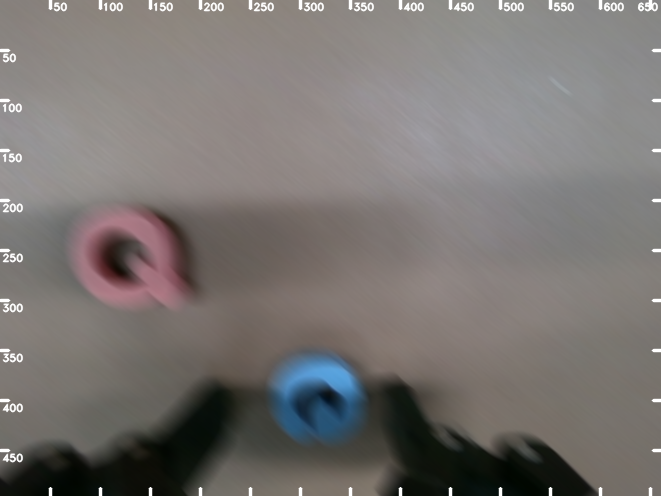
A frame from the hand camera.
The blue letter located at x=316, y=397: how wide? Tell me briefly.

3.0 cm wide.

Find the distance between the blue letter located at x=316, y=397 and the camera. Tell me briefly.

Its depth is about 14.0 cm.

